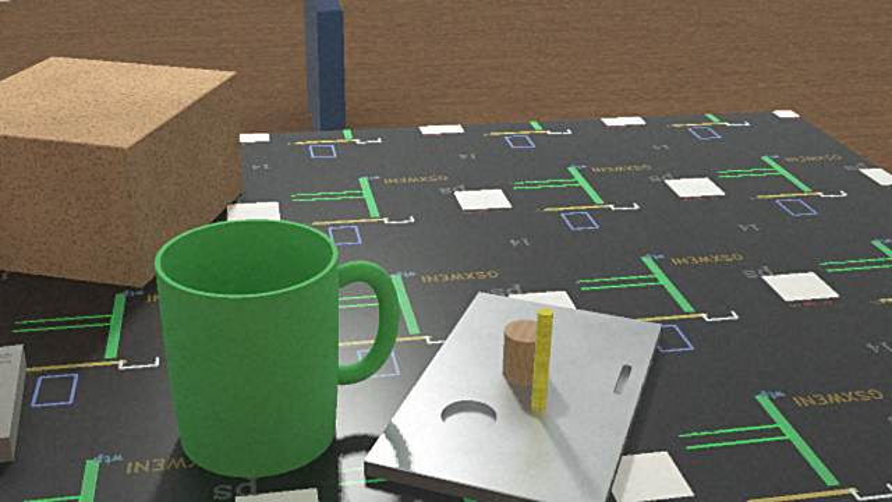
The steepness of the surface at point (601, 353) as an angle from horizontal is 0°.
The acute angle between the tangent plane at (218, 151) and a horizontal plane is 90°.
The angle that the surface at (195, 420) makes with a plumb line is 3°.
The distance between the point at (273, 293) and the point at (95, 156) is 23 cm.
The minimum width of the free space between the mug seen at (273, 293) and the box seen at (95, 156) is 13 cm.
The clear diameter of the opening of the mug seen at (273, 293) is 8 cm.
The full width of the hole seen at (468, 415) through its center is 3 cm.
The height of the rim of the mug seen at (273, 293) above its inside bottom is 9 cm.
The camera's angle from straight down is 64°.
